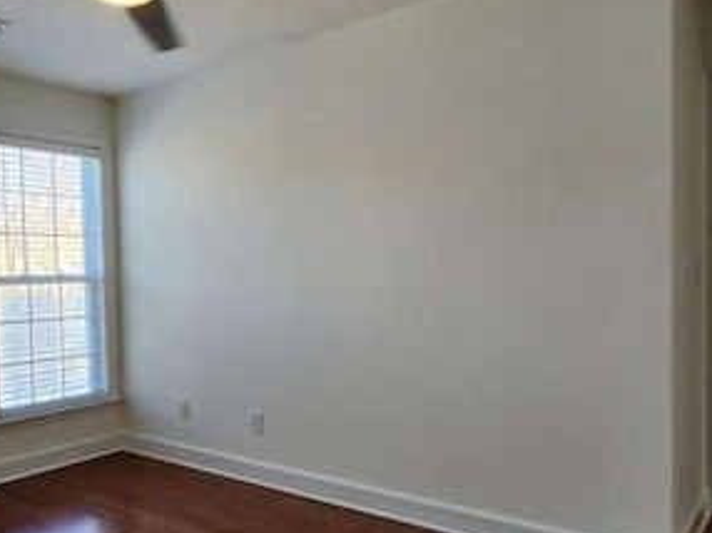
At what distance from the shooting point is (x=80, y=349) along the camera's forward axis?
14.2ft

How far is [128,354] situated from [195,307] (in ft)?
2.55

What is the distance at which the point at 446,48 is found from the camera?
10.6 feet

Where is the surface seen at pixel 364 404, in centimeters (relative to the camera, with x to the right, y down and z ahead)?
(2, 73, 349)

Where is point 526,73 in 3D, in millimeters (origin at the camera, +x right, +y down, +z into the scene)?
(679, -800, 3047)

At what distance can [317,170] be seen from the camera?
366 centimetres

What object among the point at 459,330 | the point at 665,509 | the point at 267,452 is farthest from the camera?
the point at 267,452

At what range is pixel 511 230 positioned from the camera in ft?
10.1

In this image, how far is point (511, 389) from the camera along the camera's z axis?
3087 mm

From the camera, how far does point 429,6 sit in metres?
3.29

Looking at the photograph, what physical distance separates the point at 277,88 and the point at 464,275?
1520 millimetres

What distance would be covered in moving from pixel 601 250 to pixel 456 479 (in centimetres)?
121

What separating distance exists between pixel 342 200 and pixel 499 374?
118 cm

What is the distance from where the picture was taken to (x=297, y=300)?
147 inches

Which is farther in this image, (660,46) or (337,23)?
(337,23)

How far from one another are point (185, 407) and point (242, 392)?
0.53 m

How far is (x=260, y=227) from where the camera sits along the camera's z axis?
3.89 metres

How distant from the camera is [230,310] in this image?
158 inches

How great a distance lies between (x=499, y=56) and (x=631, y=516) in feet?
6.48

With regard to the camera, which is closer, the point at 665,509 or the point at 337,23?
the point at 665,509

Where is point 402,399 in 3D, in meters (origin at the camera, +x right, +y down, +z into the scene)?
(0.20, 0.67, 3.38)

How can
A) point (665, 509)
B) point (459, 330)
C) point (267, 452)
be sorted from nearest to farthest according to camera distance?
point (665, 509) < point (459, 330) < point (267, 452)
